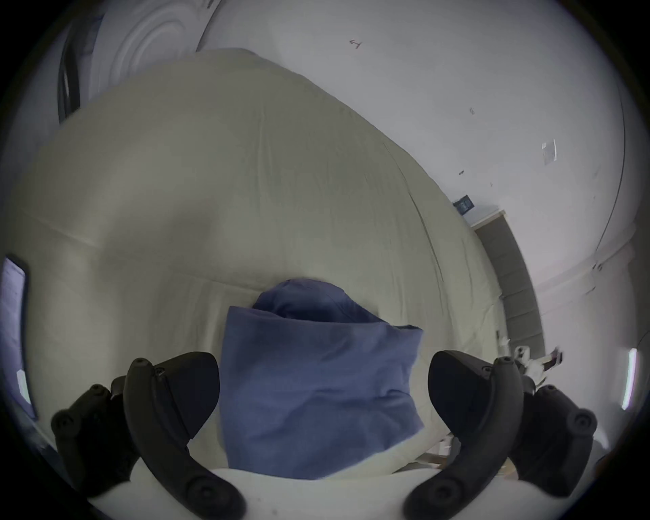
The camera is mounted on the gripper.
Is point (x=168, y=235) less than 0.068m away from where the picture was taken? Return JSON.
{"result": false}
If you measured from the camera, would point (x=456, y=143) or point (x=273, y=282) be closer? Return JSON.
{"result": "point (x=273, y=282)"}
Give me the depth of point (x=200, y=320). Answer in metres. Return JSON.
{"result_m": 0.136}
